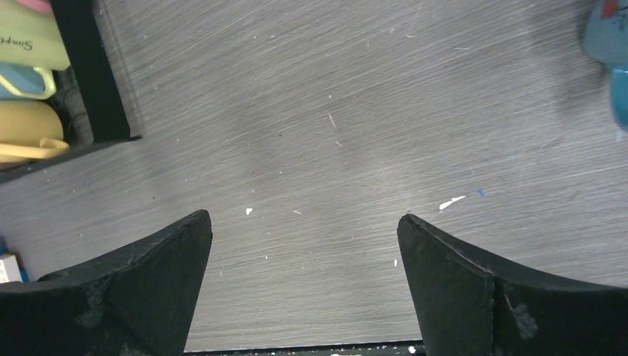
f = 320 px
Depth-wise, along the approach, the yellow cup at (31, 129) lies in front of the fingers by 22.9 centimetres.
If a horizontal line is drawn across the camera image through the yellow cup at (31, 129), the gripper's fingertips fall below it.
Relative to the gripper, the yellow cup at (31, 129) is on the left.
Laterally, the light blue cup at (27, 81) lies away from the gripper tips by 33.8 centimetres to the left.
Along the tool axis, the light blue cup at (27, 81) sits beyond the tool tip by 25.7 centimetres.
